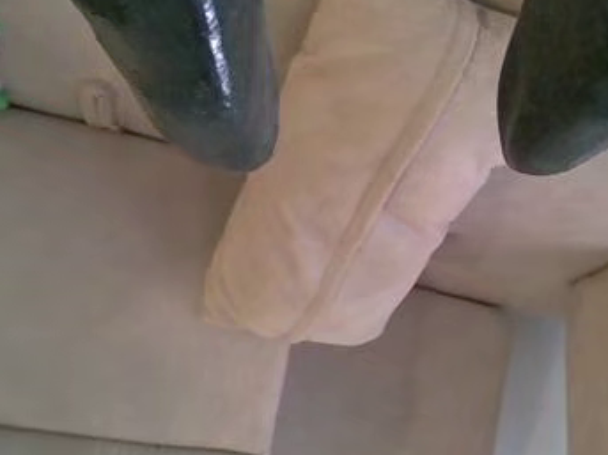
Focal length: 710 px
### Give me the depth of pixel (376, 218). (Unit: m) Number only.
0.785

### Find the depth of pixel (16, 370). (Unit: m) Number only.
0.925

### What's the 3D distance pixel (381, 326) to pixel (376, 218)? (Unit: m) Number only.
0.271

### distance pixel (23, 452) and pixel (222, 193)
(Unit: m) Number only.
0.422

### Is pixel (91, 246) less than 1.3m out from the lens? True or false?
True

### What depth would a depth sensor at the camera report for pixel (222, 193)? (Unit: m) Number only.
0.998

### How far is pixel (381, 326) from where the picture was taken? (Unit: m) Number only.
1.009

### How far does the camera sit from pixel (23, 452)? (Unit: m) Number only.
0.923

